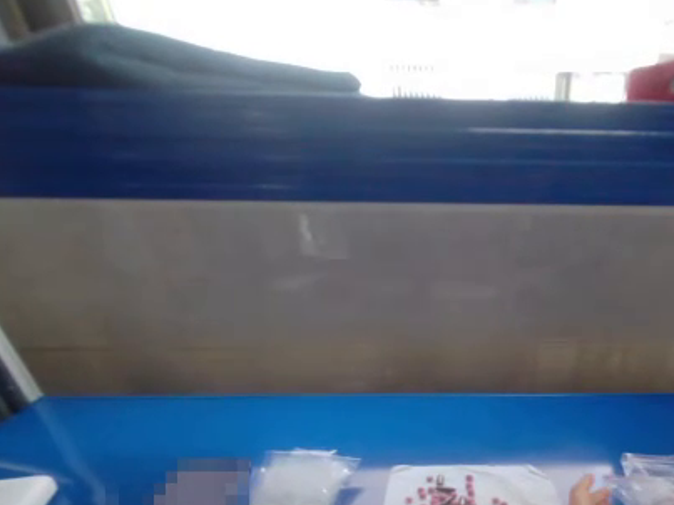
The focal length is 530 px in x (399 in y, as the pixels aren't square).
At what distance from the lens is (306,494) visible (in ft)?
1.558

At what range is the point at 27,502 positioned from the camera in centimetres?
52.5

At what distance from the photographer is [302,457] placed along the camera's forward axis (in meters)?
0.525

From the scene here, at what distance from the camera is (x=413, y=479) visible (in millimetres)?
493

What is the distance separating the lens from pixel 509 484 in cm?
46.1

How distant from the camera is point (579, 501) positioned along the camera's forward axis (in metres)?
0.335
